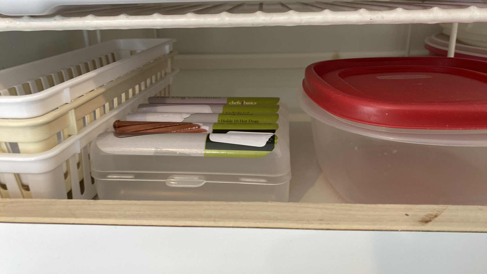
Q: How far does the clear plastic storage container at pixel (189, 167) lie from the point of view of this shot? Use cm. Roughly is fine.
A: 40cm
